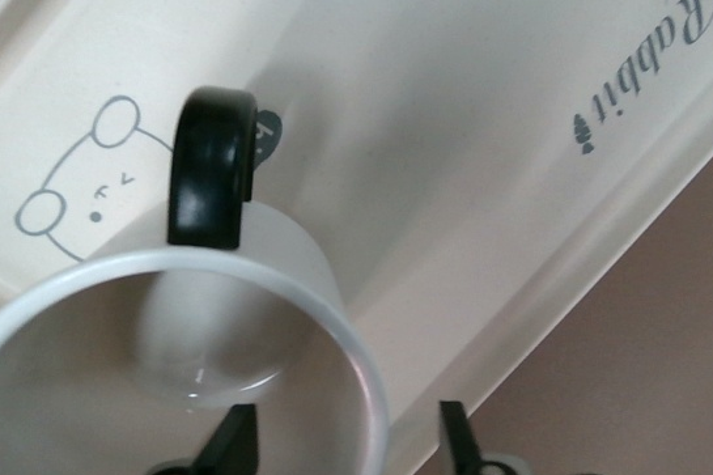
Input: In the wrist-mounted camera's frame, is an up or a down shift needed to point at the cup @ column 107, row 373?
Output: up
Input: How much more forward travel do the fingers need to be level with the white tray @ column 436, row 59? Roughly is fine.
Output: 34mm
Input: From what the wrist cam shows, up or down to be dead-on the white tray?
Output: up
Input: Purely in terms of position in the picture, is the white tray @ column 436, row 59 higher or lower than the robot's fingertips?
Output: higher
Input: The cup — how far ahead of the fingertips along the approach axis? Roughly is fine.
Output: 9mm
